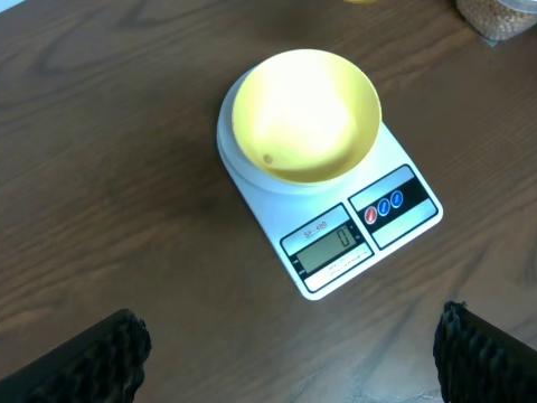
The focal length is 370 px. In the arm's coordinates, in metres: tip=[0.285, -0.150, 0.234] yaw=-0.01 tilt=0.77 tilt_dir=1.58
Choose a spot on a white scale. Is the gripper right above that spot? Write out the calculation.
White scale: pixel (336, 224)
Spot straight below the gripper: (294, 325)
Error right in the image ≈ 0.037 m
Error up in the image ≈ 0.085 m
Image right, in the arm's axes = (cos(yaw), sin(yaw)) = (cos(-0.01), sin(-0.01)) = (1.000, -0.010)
Image up, in the arm's axes = (-sin(yaw), cos(yaw)) = (0.010, 1.000)
Move = error right * image right + error up * image up = 0.037 * (1.000, -0.010) + 0.085 * (0.010, 1.000) = (0.038, 0.085) m
Goal = tip + move = (0.285, -0.150) + (0.038, 0.085) = (0.323, -0.065) m
Distance to move = sqrt(0.038^2 + 0.085^2) = 0.093 m
Lined up (within 0.02 m)? 0.093 >= 0.02, so no
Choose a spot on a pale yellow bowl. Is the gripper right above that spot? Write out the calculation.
Pale yellow bowl: pixel (305, 106)
Spot straight below the gripper: (294, 325)
Error right in the image ≈ 0.009 m
Error up in the image ≈ 0.187 m
Image right, in the arm's axes = (cos(yaw), sin(yaw)) = (cos(-0.01), sin(-0.01)) = (1.000, -0.010)
Image up, in the arm's axes = (-sin(yaw), cos(yaw)) = (0.010, 1.000)
Move = error right * image right + error up * image up = 0.009 * (1.000, -0.010) + 0.187 * (0.010, 1.000) = (0.011, 0.187) m
Goal = tip + move = (0.285, -0.150) + (0.011, 0.187) = (0.296, 0.037) m
Distance to move = sqrt(0.011^2 + 0.187^2) = 0.187 m
Lined up (within 0.02 m)? 0.187 >= 0.02, so no
